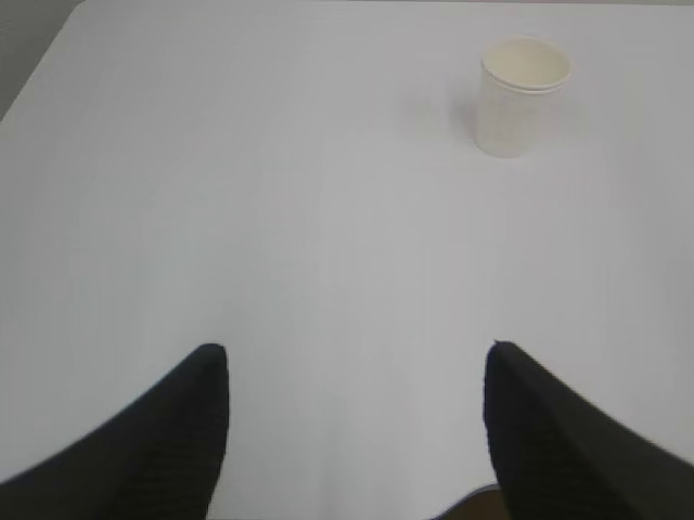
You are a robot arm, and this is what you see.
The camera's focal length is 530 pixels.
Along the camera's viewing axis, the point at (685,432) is 0.34 meters out.
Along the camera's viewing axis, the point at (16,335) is 0.38 meters out.
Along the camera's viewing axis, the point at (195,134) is 0.51 meters out.
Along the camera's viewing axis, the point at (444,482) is 0.33 meters out.
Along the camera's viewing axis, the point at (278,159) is 0.49 meters out.
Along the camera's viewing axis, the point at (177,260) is 0.43 meters out.
